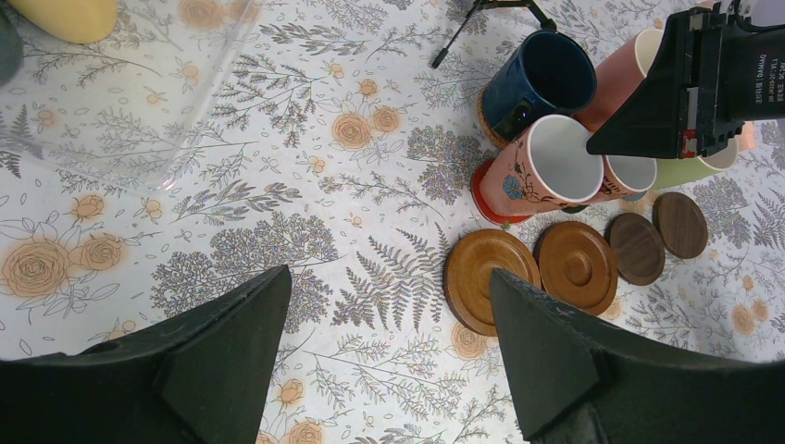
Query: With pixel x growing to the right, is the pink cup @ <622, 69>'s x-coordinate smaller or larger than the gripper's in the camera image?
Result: larger
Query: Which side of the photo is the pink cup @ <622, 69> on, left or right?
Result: right
